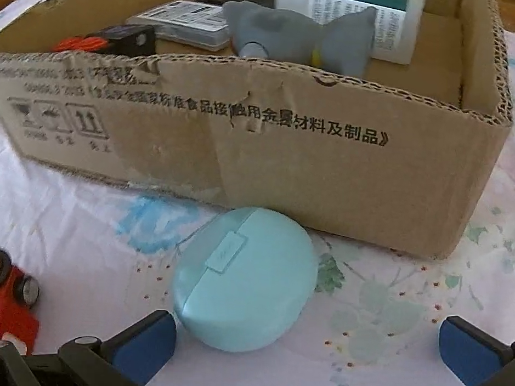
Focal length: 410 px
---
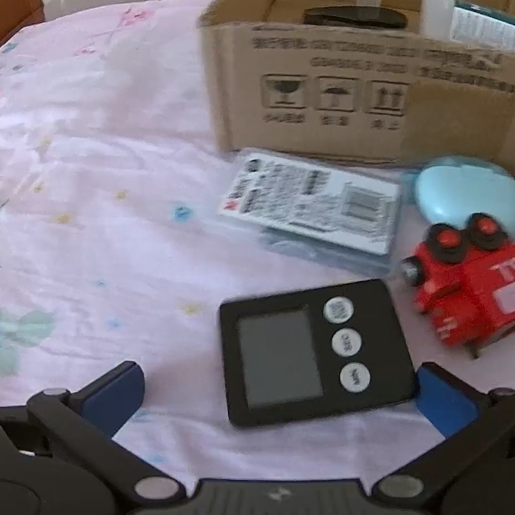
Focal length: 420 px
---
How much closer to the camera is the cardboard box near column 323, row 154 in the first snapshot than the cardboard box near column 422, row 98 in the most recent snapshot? 4.1 cm.
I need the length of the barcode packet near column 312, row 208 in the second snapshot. Roughly 7.9 cm.
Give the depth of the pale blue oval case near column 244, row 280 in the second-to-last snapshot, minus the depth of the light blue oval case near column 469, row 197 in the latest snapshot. -3.6 cm.
